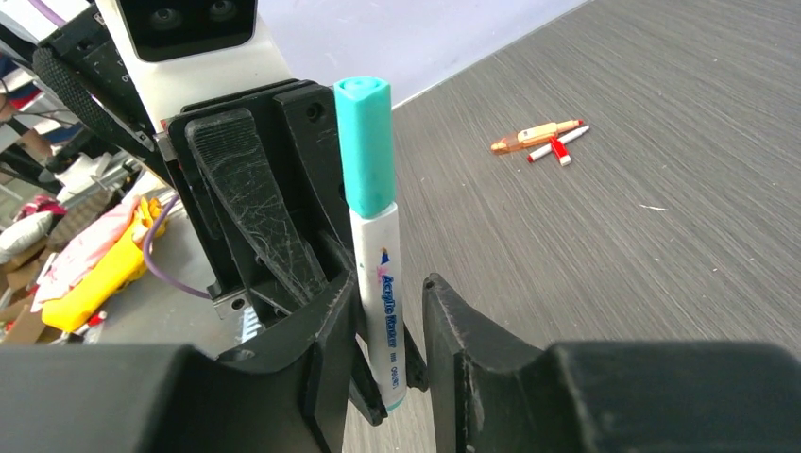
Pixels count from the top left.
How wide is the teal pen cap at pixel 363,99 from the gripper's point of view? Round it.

0.01 metres

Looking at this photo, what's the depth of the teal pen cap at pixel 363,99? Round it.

0.08 metres

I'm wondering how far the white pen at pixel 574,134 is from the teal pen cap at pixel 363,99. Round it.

0.48 metres

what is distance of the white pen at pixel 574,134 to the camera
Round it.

0.50 metres

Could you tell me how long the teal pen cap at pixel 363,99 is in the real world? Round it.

0.03 metres

